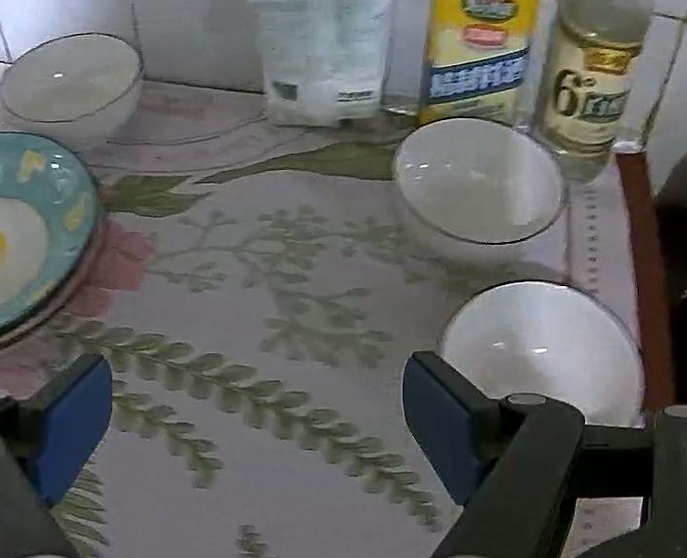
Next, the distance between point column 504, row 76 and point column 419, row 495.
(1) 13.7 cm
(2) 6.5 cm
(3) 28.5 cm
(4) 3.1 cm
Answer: 3
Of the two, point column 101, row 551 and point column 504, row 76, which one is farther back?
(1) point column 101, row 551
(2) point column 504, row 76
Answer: 2
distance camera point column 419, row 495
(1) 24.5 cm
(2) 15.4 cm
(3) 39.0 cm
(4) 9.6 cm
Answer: 3
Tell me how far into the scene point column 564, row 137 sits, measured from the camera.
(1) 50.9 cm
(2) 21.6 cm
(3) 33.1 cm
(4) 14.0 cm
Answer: 1
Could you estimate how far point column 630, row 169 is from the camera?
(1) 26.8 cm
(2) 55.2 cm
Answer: 2
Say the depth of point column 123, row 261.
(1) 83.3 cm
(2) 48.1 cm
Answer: 2
